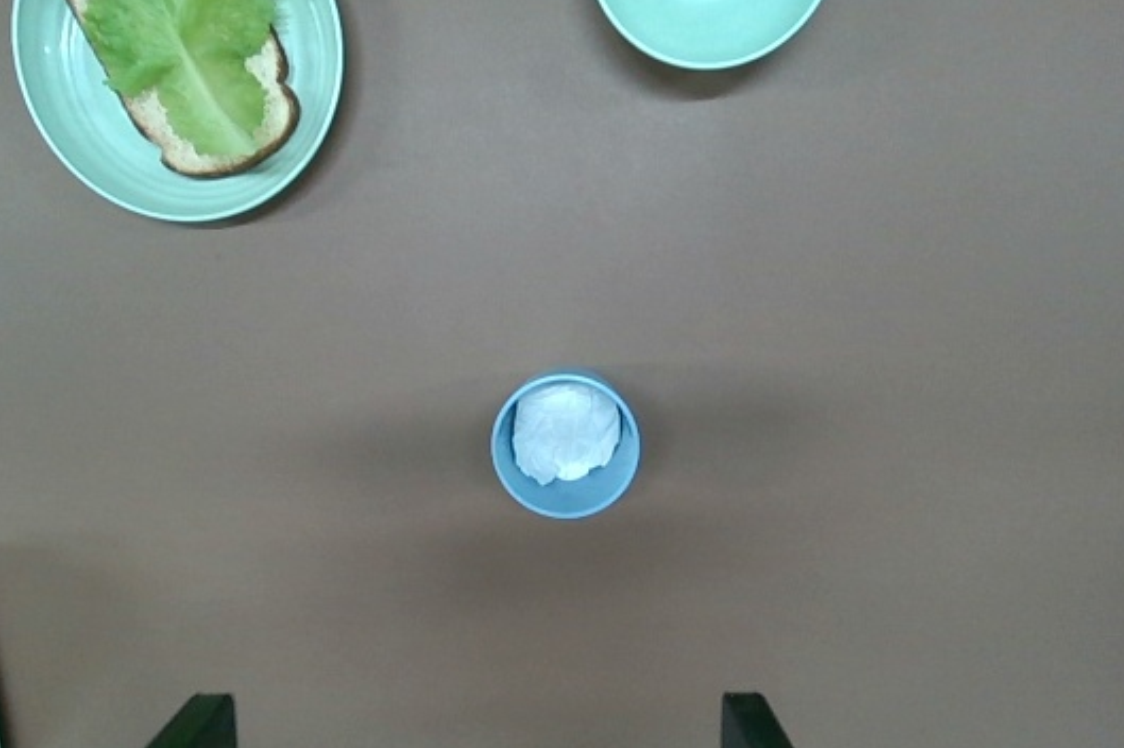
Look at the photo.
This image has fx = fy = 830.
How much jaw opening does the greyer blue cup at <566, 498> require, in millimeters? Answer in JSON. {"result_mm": 87}
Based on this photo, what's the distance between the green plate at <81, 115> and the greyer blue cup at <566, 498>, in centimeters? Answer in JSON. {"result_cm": 38.2}
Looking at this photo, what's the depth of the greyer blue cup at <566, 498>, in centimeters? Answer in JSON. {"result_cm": 48.9}
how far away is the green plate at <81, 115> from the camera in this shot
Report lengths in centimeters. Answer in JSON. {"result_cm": 50.8}
